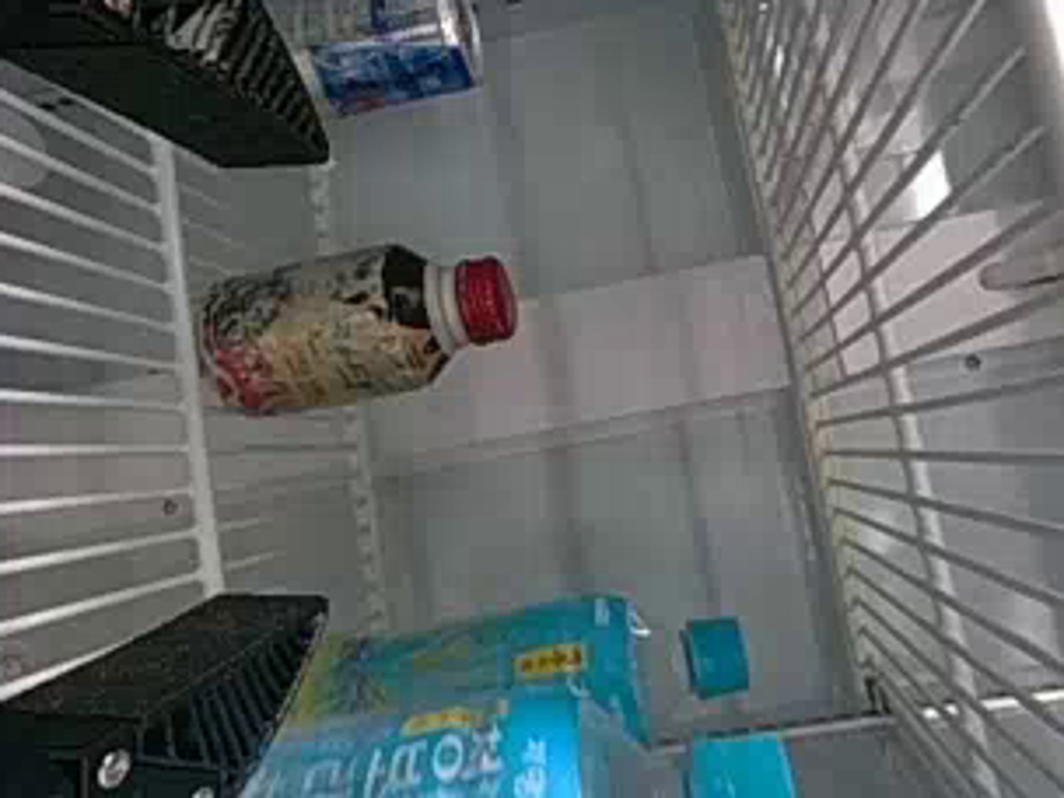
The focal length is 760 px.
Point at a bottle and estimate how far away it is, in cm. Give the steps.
Pixel: (327, 334)
Edge pixels: (203, 356), (511, 295)
Apparent span = sqrt((511 - 203)^2 + (356 - 295)^2) = 314 px
Real span: about 13.3 cm
Distance = focal length * real span / apparent span = 760 * 13.3 / 314 = 32.2 cm
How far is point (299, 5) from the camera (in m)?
0.34
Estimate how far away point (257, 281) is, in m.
0.33
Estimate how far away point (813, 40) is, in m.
0.31
